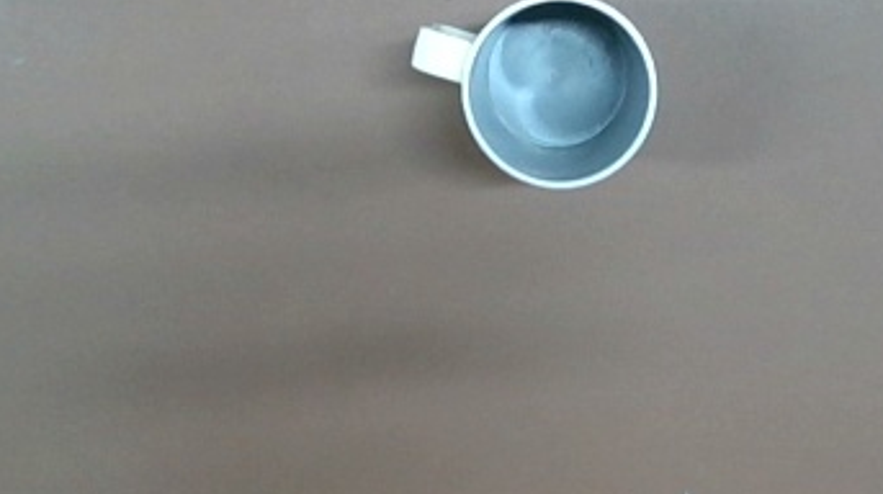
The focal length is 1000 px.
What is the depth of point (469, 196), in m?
0.546
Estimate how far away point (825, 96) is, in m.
0.520
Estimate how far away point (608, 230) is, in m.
0.549
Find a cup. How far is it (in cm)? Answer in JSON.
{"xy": [557, 75], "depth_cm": 52.1}
